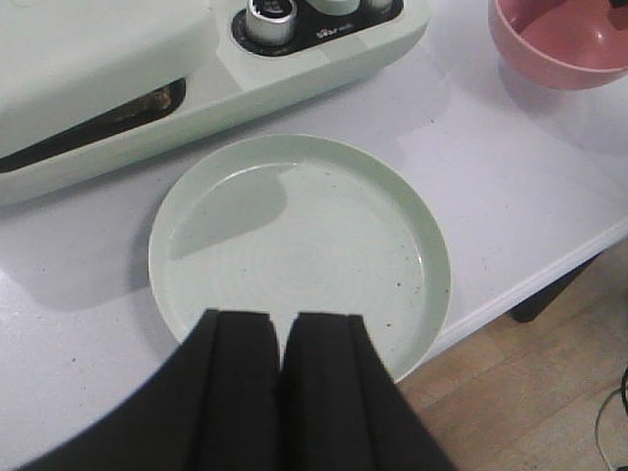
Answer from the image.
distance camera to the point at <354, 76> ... 43.5 centimetres
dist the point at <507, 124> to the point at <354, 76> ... 13.6 centimetres
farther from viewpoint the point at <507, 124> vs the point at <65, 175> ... The point at <507, 124>
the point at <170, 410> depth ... 7.9 centimetres
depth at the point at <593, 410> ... 124.6 centimetres
